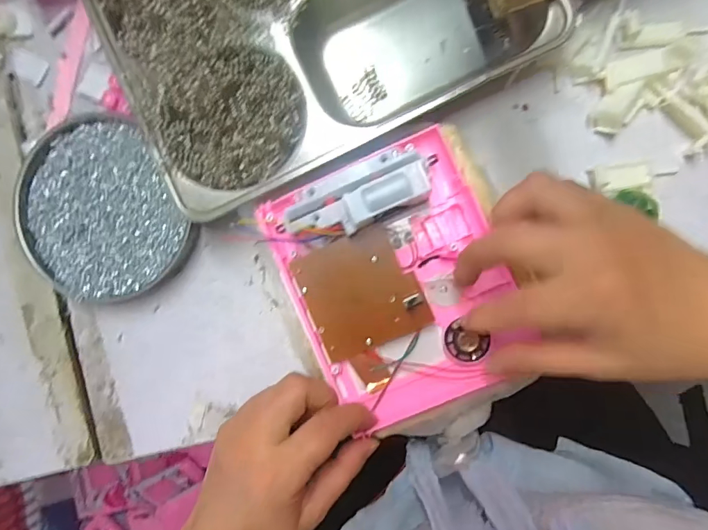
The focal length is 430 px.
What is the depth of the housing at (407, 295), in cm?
27.1
